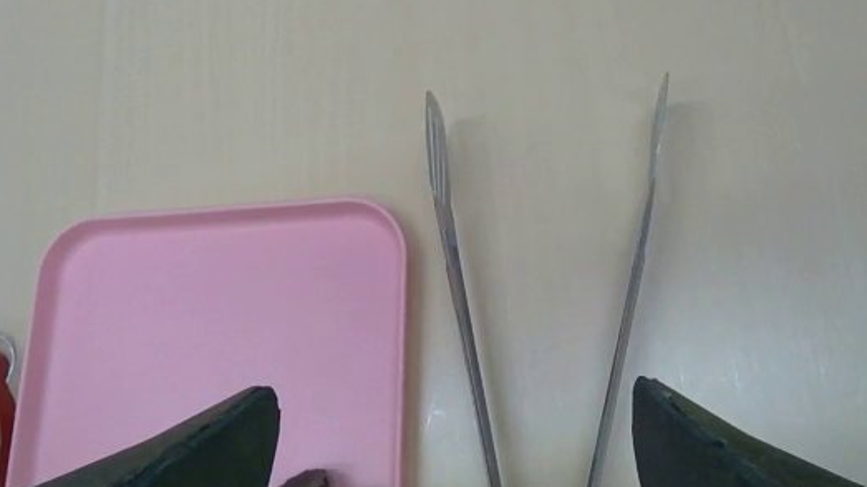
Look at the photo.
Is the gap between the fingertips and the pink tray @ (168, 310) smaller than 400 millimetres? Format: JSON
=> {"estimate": true}
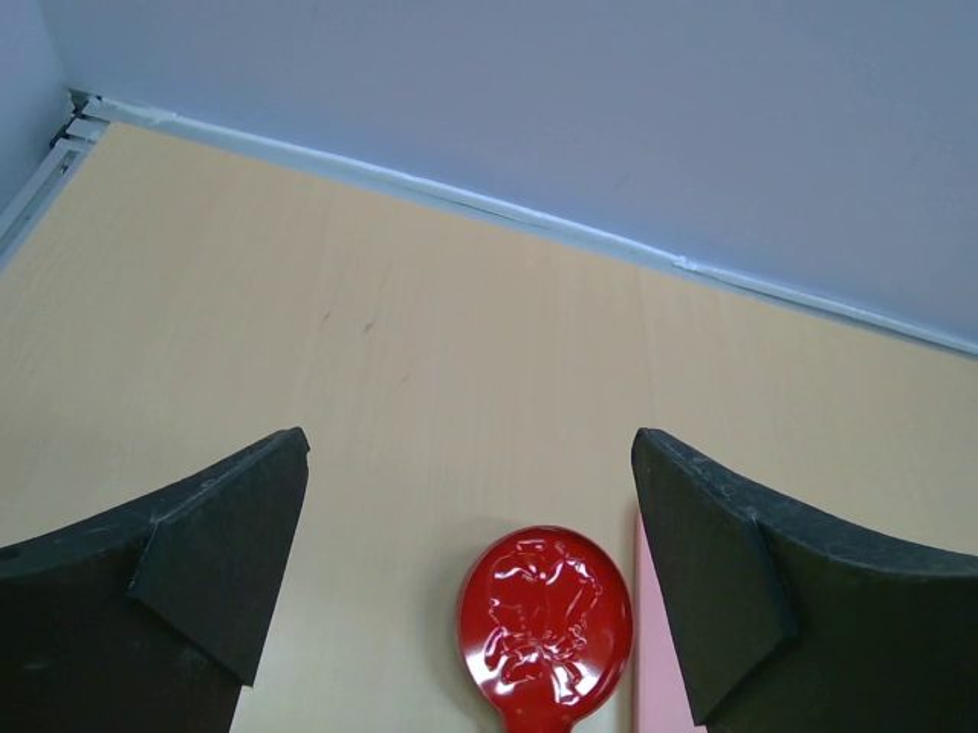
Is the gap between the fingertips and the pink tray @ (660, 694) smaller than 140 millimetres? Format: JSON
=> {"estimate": false}
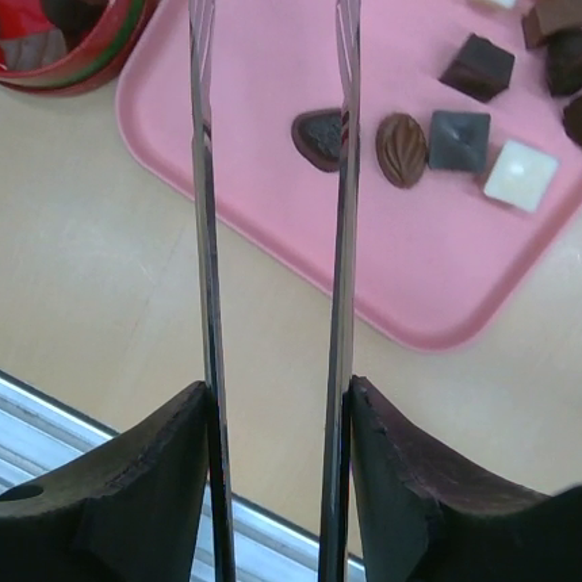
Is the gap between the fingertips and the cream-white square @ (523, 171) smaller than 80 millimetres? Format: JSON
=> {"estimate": false}
